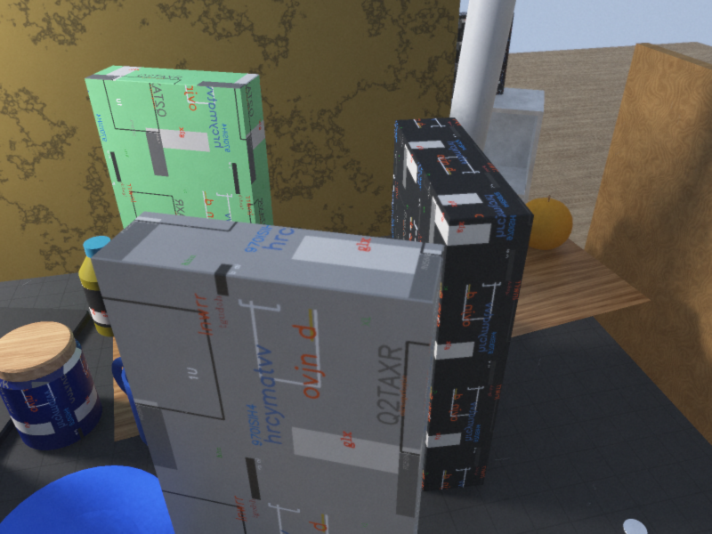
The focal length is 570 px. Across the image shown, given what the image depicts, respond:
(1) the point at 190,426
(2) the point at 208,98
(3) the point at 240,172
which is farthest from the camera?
(3) the point at 240,172

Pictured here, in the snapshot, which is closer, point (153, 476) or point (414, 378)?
point (414, 378)

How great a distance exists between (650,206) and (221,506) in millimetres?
751

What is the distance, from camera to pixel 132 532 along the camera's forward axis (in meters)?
0.492

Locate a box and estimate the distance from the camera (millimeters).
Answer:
[473,285], 403 millimeters

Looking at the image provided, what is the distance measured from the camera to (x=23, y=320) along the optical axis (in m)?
0.723

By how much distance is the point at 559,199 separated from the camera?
280.7 cm

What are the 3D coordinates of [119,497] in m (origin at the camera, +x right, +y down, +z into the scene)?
(-0.212, 0.207, 0.515)

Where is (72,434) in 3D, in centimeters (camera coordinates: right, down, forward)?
(-27.9, 16.5, 56.5)

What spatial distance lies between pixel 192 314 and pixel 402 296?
0.387ft

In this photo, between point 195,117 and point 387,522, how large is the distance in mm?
444

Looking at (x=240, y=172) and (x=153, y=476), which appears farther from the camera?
(x=240, y=172)

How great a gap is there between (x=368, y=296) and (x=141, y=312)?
13.3cm

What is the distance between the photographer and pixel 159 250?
31.2 centimetres

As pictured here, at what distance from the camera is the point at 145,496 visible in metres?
0.511

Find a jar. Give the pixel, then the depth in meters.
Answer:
(47, 385), 0.525 meters

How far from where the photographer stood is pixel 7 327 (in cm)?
71.2

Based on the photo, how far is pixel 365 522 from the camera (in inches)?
15.06

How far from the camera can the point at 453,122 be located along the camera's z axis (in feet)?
1.725
